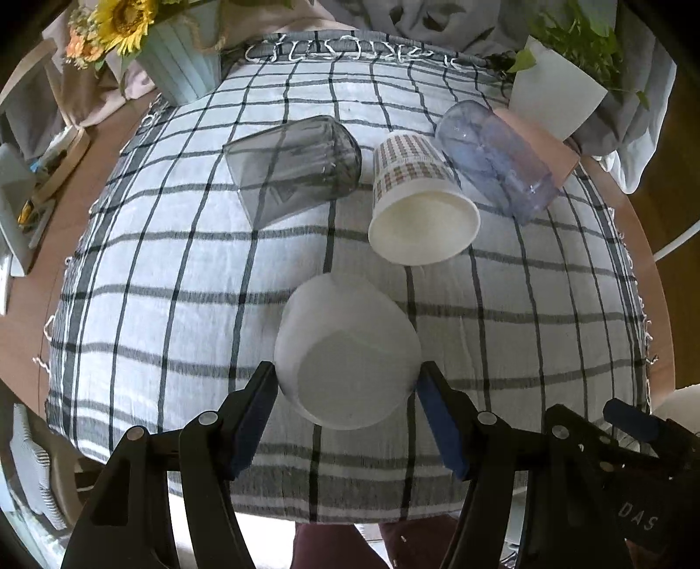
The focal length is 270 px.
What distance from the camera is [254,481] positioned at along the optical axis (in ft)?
0.462

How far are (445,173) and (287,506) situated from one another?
241mm

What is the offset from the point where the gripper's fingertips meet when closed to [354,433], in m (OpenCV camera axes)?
(0.005, 0.052, 0.026)

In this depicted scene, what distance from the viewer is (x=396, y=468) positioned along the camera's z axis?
0.485 feet

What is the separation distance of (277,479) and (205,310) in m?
0.130

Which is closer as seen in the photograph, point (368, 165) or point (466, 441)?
point (466, 441)

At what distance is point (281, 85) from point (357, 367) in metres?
0.391

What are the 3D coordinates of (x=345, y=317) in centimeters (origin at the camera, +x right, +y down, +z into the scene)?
(0.0, 0.7, 9.6)

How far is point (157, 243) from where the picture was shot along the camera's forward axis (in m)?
0.196

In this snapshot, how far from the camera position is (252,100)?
271 millimetres

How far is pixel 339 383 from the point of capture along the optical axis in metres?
0.094

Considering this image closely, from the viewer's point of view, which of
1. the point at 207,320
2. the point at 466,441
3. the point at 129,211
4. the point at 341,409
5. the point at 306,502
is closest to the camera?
the point at 466,441

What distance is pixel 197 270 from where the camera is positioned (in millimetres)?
189

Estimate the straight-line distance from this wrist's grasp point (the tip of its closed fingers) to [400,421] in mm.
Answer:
64

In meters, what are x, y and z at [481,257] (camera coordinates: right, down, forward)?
(0.113, -0.033, 0.203)

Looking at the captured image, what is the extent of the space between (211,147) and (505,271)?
0.322m

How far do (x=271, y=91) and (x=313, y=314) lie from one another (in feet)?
1.161

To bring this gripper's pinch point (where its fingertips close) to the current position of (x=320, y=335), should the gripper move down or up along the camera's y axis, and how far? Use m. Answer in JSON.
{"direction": "up", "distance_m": 0.021}

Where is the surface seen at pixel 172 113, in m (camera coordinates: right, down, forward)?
(-0.265, -0.280, 0.271)

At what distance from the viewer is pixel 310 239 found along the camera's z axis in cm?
20.2

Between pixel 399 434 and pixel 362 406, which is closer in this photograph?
pixel 362 406

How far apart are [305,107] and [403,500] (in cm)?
39.6

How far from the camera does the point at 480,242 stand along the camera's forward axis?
20.8 centimetres

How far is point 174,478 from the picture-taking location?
0.134 m

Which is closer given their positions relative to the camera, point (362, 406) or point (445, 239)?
point (362, 406)

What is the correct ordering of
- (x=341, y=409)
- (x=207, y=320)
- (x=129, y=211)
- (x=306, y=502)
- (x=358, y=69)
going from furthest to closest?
1. (x=358, y=69)
2. (x=129, y=211)
3. (x=207, y=320)
4. (x=306, y=502)
5. (x=341, y=409)

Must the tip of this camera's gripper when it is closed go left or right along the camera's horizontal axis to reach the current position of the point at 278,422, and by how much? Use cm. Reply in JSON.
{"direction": "left", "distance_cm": 4.4}
